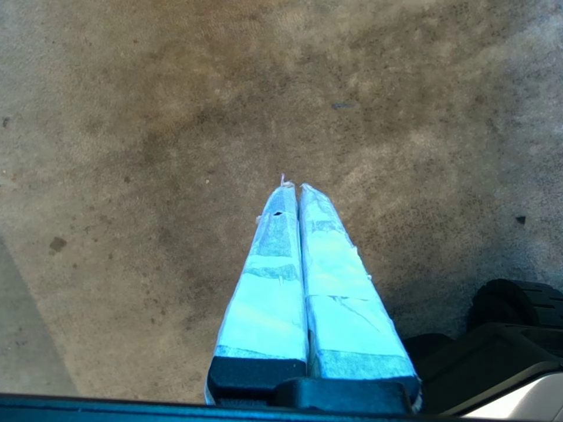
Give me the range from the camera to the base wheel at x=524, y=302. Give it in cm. ~45.8 centimetres
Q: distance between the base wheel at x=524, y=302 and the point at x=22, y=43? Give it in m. ~0.695 metres
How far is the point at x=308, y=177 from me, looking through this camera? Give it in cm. ~51.1 centimetres
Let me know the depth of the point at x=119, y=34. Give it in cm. ~46.8 centimetres
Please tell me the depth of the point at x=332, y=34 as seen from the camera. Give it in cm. ~48.0 centimetres
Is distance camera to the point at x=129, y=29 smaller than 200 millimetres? No
